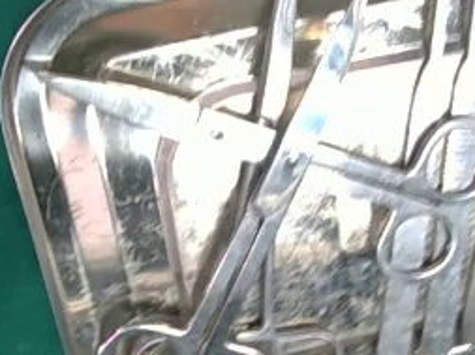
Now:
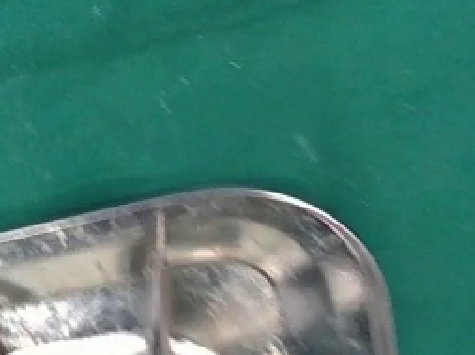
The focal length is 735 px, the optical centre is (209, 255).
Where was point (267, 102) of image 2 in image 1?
out of view
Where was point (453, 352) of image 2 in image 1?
out of view
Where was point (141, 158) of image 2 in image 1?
out of view
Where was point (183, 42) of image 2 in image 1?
out of view
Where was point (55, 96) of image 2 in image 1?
out of view
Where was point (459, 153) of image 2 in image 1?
out of view
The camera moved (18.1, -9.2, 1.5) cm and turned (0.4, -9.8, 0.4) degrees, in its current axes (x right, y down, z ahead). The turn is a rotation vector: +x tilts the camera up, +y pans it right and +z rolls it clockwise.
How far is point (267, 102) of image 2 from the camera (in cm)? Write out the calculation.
Same point in image 1: out of view, so can't triangulate
Estimated depth ≈ 14.8 cm
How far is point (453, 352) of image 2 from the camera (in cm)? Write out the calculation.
Same point in image 1: out of view, so can't triangulate
Estimated depth ≈ 17.4 cm
